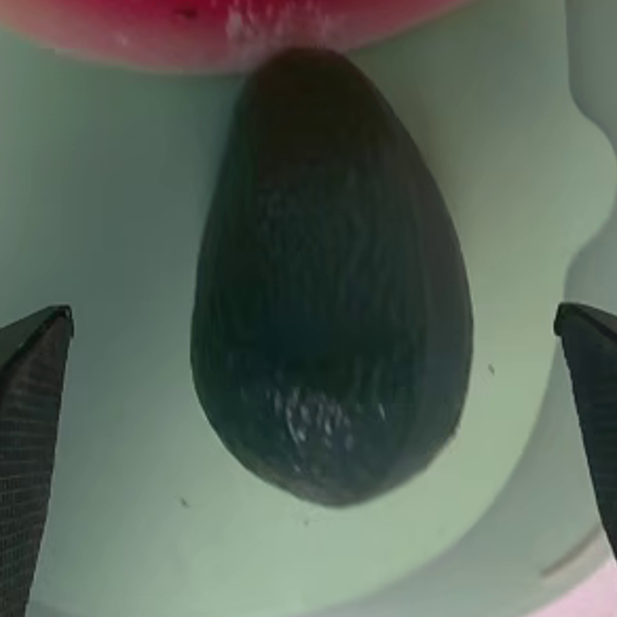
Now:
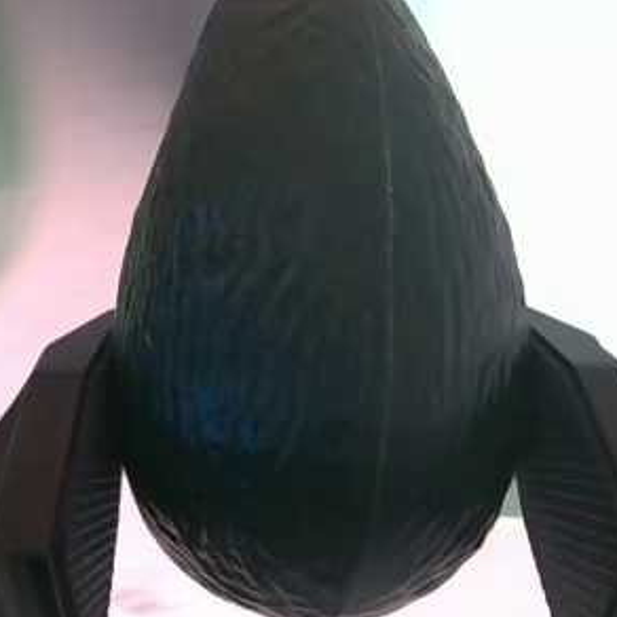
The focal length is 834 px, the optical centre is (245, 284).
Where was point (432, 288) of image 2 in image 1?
moved
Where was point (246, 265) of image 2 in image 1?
moved
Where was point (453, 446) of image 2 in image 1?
on the gripper
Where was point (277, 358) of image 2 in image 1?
moved
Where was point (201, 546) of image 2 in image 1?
on the gripper
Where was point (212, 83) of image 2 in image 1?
on the gripper
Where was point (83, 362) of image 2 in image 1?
on the gripper
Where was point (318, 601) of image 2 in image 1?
on the gripper
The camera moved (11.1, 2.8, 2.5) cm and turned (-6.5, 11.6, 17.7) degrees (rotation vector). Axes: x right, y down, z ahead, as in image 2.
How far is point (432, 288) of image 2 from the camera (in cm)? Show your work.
Same point in image 1: it moved, so can't triangulate
Estimated depth ~ 8.7 cm
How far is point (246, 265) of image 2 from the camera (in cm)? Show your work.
Same point in image 1: it moved, so can't triangulate
Estimated depth ~ 8.7 cm
